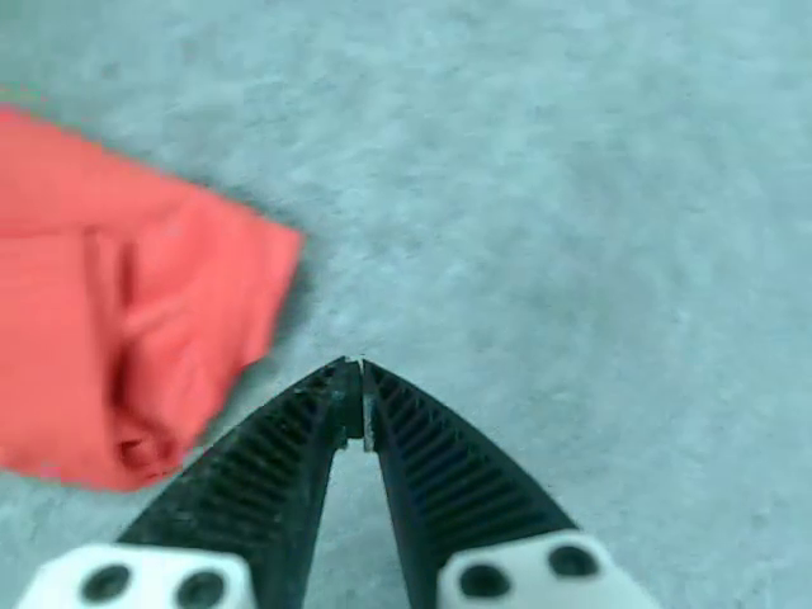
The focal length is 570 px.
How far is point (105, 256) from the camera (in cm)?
21.4
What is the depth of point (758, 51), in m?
0.300
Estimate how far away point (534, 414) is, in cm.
27.6
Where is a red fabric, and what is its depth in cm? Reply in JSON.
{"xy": [145, 284], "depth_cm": 21.8}
